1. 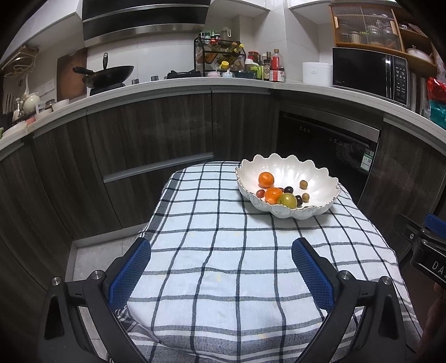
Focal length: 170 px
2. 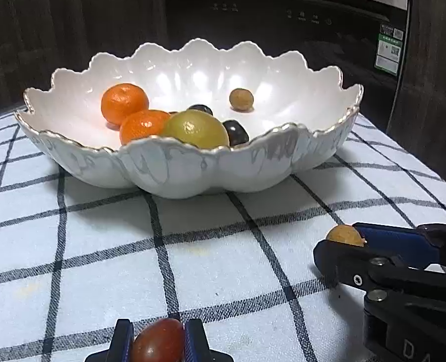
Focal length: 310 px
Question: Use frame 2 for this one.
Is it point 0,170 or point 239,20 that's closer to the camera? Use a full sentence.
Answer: Between point 0,170 and point 239,20, the one closer to the camera is point 0,170.

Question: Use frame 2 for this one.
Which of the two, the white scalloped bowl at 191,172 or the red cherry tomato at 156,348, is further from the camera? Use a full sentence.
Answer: In terms of distance to the camera, between the white scalloped bowl at 191,172 and the red cherry tomato at 156,348 the larger belongs to the white scalloped bowl.

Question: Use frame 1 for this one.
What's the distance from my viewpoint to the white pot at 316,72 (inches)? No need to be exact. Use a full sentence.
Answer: The camera sees the white pot at 316,72 at a depth of 29 in.

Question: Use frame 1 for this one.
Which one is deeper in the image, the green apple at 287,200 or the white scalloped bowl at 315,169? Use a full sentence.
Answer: Of the white scalloped bowl at 315,169 and the green apple at 287,200, the one with the larger depth is the white scalloped bowl.

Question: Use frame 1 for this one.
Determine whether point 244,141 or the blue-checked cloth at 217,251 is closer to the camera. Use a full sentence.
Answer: Of point 244,141 and the blue-checked cloth at 217,251, the one in front from the camera's view is the blue-checked cloth at 217,251.

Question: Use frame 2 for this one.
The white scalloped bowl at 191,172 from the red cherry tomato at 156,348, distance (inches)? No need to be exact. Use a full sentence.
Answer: The distance of the white scalloped bowl at 191,172 from the red cherry tomato at 156,348 is about 3 in.

